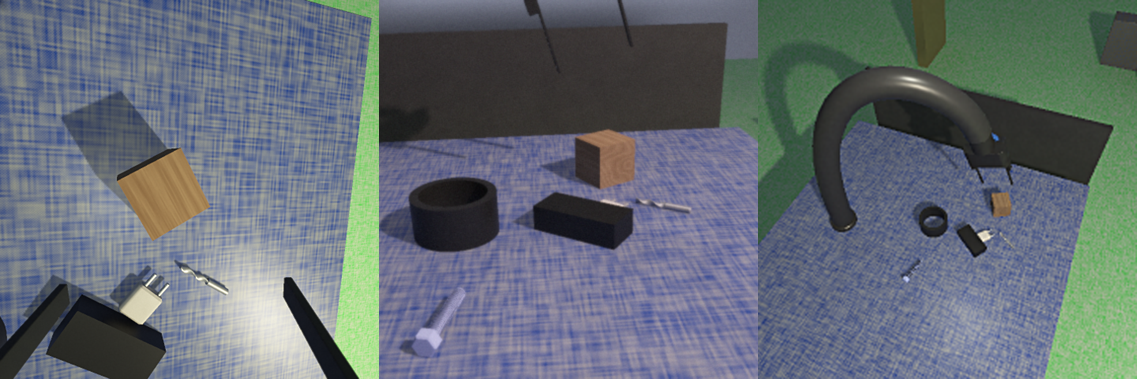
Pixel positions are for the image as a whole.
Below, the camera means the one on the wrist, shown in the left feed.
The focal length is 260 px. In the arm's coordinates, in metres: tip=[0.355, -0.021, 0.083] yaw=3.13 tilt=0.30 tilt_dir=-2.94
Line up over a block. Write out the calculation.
Block: at (105, 342)
Where the gripper would land: (147, 223)
Offset right in the image ≈ -0.043 m
Offset up in the image ≈ -0.120 m
Image right, in the arm's axes = (cos(yaw), sin(yaw)) = (cos(3.13), sin(3.13)) = (-1.000, 0.012)
Image up, in the arm's axes = (-sin(yaw), cos(yaw)) = (-0.012, -1.000)
Move = offset right * image right + offset up * image up = -0.043 * (-1.000, 0.012) + (-0.120) * (-0.012, -1.000) = (0.044, 0.119) m
Target = tip + move = (0.355, -0.021) + (0.044, 0.119) = (0.399, 0.098) m
Distance to move = sqrt(0.044^2 + 0.119^2) = 0.127 m
Lined up already (within 0.02 m)? 0.127 >= 0.02, so no
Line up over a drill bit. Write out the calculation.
Drill bit: at (203, 279)
Where the gripper would land: (147, 223)
Offset right in the image ≈ 0.065 m
Offset up in the image ≈ -0.086 m
Image right, in the arm's axes = (cos(yaw), sin(yaw)) = (cos(3.13), sin(3.13)) = (-1.000, 0.012)
Image up, in the arm's axes = (-sin(yaw), cos(yaw)) = (-0.012, -1.000)
Move = offset right * image right + offset up * image up = 0.065 * (-1.000, 0.012) + (-0.086) * (-0.012, -1.000) = (-0.064, 0.087) m
Target = tip + move = (0.355, -0.021) + (-0.064, 0.087) = (0.291, 0.066) m
Distance to move = sqrt((-0.064)^2 + 0.087^2) = 0.108 m
Lined up already (within 0.02 m)? 0.108 >= 0.02, so no
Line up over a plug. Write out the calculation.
Plug: at (141, 301)
Where the gripper would land: (147, 223)
Offset right in the image ≈ -0.007 m
Offset up in the image ≈ -0.094 m
Image right, in the arm's axes = (cos(yaw), sin(yaw)) = (cos(3.13), sin(3.13)) = (-1.000, 0.012)
Image up, in the arm's axes = (-sin(yaw), cos(yaw)) = (-0.012, -1.000)
Move = offset right * image right + offset up * image up = -0.007 * (-1.000, 0.012) + (-0.094) * (-0.012, -1.000) = (0.008, 0.094) m
Target = tip + move = (0.355, -0.021) + (0.008, 0.094) = (0.363, 0.073) m
Distance to move = sqrt(0.008^2 + 0.094^2) = 0.094 m
Lined up already (within 0.02 m)? 0.094 >= 0.02, so no
